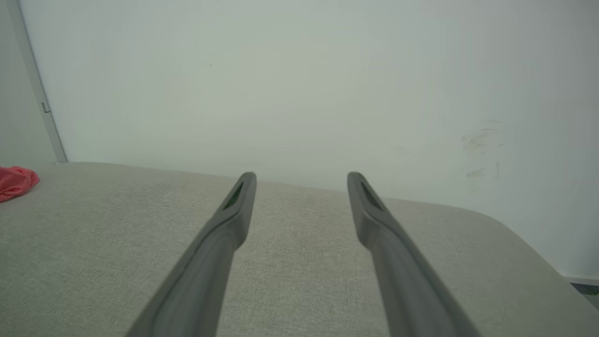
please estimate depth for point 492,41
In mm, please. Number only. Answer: 496
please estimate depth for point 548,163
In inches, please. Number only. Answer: 22.2
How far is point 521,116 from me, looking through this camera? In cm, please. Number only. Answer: 54.0
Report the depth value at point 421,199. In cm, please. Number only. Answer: 65.6
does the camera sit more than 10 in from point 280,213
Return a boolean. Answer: true
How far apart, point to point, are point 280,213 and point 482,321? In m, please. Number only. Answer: 0.294
